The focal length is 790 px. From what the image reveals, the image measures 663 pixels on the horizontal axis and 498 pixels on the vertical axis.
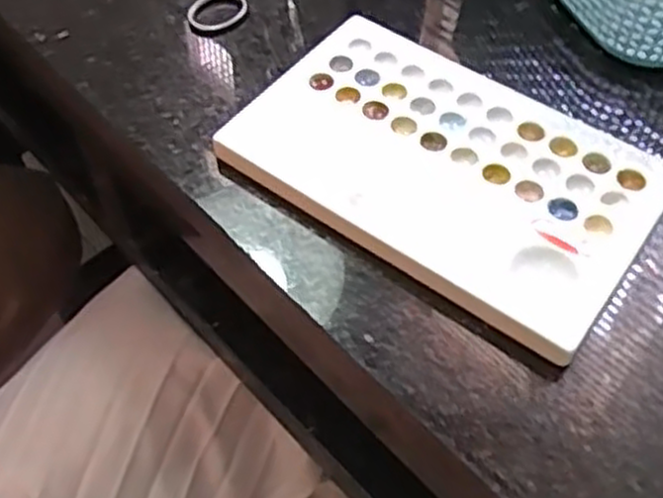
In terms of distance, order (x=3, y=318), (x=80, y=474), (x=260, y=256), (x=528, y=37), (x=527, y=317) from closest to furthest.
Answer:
(x=527, y=317) < (x=260, y=256) < (x=528, y=37) < (x=80, y=474) < (x=3, y=318)

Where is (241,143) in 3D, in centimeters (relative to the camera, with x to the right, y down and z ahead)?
(-3.5, -4.2, 30.9)

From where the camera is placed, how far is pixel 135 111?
0.332 m

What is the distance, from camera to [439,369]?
0.866 feet

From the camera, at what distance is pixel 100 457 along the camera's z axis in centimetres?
41.6

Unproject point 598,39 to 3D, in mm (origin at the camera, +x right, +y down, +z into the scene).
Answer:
(116, -91, 344)

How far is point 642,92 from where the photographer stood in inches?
13.22

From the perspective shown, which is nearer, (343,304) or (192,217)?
(343,304)

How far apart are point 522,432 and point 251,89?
0.175 metres

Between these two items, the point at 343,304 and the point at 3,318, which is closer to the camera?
the point at 343,304

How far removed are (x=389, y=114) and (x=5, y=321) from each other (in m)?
0.458

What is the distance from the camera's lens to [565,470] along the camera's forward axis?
0.809 ft

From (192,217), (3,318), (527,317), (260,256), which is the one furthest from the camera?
(3,318)

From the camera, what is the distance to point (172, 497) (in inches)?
16.96

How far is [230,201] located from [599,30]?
0.176m

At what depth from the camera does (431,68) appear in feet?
1.091

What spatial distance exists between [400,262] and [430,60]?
103 millimetres

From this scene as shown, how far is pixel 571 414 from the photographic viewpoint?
257 millimetres

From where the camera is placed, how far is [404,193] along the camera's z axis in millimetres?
294

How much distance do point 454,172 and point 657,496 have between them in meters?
0.128

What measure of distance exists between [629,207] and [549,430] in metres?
0.091

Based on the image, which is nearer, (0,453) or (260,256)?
(260,256)

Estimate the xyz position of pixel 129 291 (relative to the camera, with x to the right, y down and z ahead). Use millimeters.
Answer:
(-120, 25, 466)
